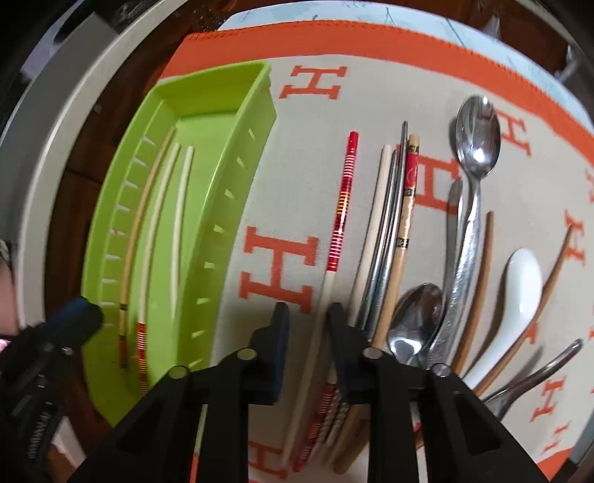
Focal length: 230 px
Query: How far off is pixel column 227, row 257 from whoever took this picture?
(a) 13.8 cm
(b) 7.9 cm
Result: (a)
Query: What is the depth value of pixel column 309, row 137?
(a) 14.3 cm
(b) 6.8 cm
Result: (a)
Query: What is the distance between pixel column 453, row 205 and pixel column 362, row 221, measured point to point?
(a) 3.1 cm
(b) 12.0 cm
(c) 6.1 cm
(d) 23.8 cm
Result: (c)
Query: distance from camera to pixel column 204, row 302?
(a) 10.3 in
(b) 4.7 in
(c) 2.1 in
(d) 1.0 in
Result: (b)
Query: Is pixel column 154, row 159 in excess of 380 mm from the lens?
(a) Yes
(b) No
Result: (b)
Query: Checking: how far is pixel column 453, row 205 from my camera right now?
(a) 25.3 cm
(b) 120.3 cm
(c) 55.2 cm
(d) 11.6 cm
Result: (d)
